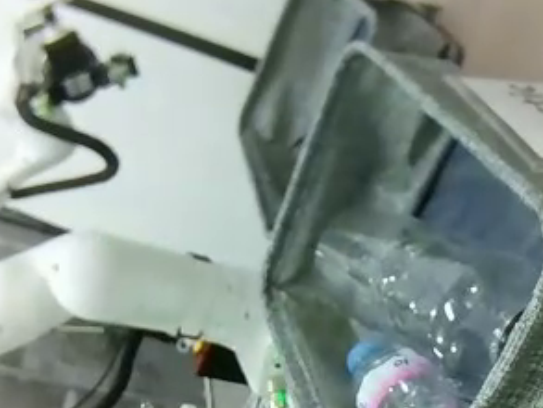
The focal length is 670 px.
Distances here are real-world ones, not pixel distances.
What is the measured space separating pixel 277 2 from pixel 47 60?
49.6cm

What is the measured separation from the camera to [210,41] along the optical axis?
1.257 metres

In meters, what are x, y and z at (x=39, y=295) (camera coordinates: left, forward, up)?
(0.280, 0.780, -0.108)

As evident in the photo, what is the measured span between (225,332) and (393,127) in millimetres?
480

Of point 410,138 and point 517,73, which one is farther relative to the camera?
point 410,138

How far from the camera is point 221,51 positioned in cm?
126.2

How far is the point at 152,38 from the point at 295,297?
0.857 meters

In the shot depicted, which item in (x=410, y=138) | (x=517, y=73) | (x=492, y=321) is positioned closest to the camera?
(x=492, y=321)

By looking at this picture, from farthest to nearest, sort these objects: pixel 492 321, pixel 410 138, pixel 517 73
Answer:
1. pixel 410 138
2. pixel 517 73
3. pixel 492 321

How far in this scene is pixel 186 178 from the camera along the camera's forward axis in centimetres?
154.3

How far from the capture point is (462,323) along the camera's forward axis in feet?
1.096

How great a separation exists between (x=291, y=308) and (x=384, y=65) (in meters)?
0.215

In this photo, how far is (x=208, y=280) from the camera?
880mm

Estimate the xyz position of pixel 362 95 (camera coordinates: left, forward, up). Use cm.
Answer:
(-6.7, 49.4, 8.1)

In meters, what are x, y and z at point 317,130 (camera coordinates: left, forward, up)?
(-0.034, 0.502, 0.055)

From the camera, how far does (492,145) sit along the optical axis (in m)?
0.291

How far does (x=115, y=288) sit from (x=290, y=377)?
0.399m

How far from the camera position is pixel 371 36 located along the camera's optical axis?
0.520m

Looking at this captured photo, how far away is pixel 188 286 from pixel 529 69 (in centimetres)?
54.2

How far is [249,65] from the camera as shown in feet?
4.188

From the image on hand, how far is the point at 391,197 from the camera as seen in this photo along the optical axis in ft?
1.754

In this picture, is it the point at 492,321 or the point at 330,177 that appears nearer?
the point at 492,321
